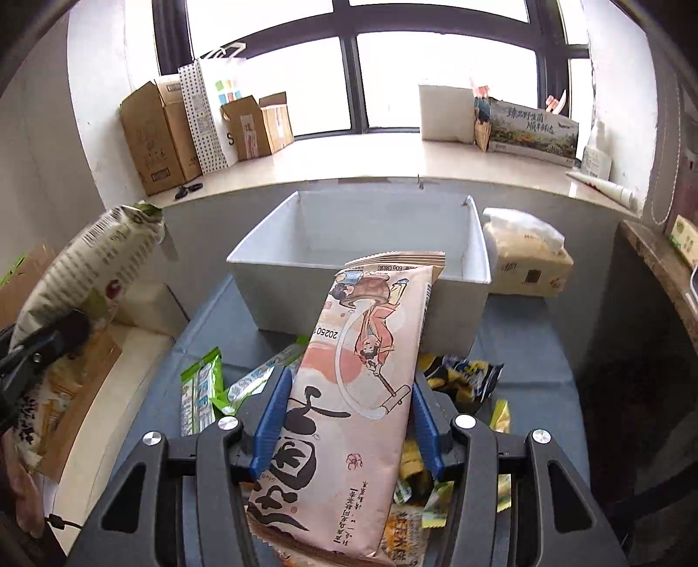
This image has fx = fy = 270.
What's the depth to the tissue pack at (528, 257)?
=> Looks like 12.0in.
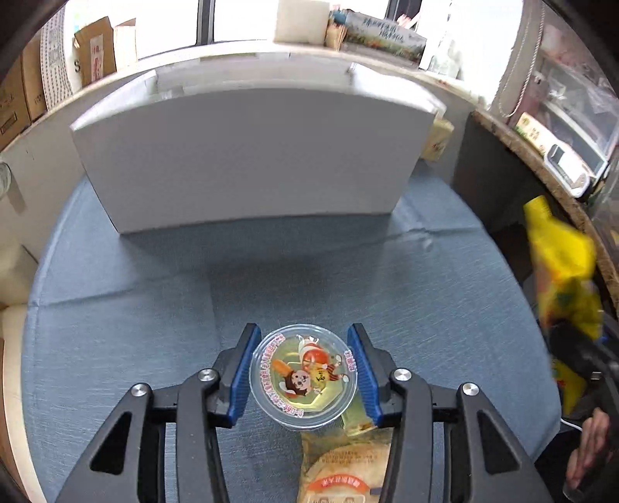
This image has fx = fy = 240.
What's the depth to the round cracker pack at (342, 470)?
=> Looks like 3.6in.
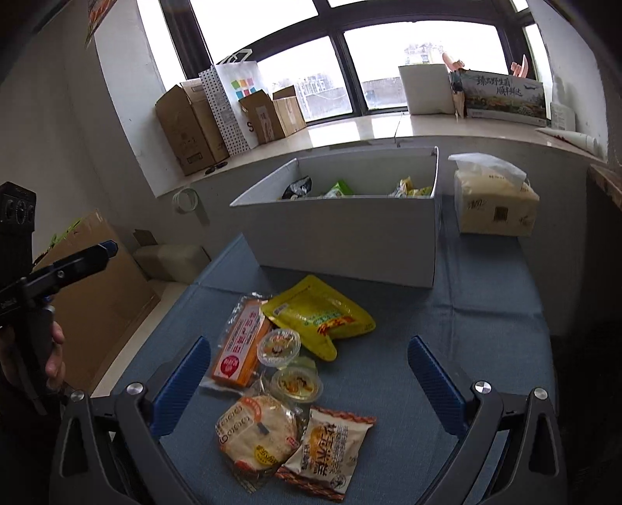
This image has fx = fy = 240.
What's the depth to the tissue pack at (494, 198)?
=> Looks like 9.9in.
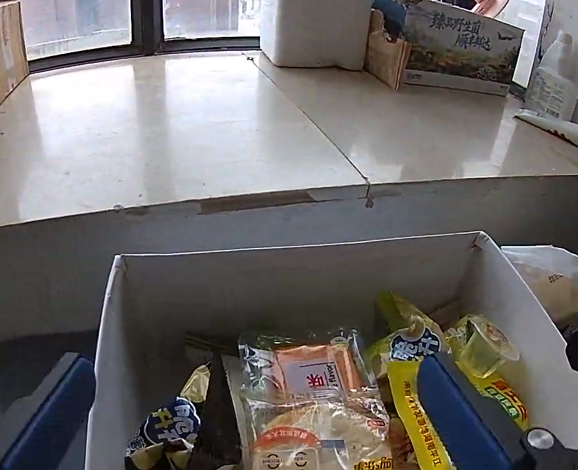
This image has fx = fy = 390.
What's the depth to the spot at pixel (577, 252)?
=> Looks like 21.6in.
